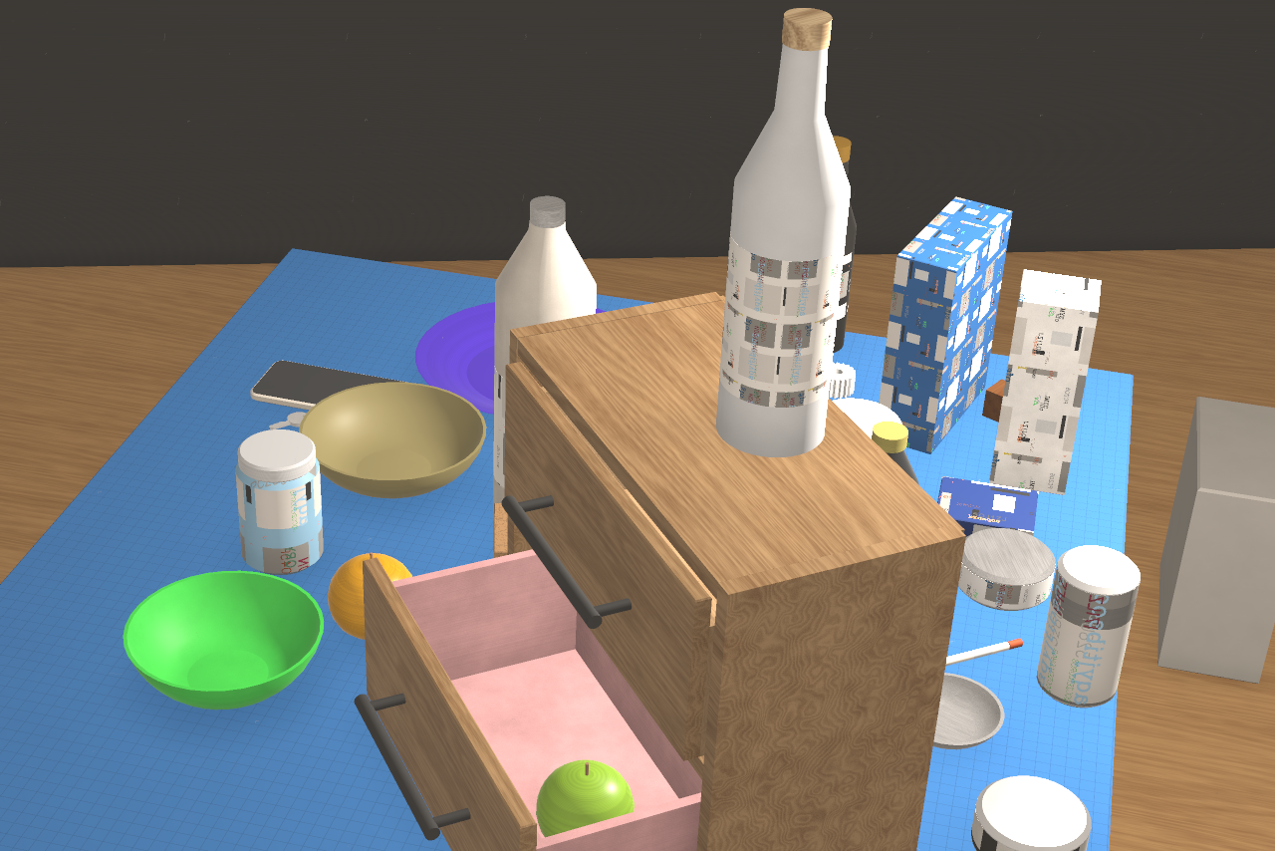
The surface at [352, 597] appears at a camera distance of 1.6 metres.
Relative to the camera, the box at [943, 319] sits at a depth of 1.9 metres.
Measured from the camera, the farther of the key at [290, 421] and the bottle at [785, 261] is the key.
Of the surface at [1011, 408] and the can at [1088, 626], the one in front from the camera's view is the can at [1088, 626].
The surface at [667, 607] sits 1.3 metres from the camera.
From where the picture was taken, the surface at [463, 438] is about 1.9 metres away.
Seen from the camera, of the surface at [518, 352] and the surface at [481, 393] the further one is the surface at [481, 393].
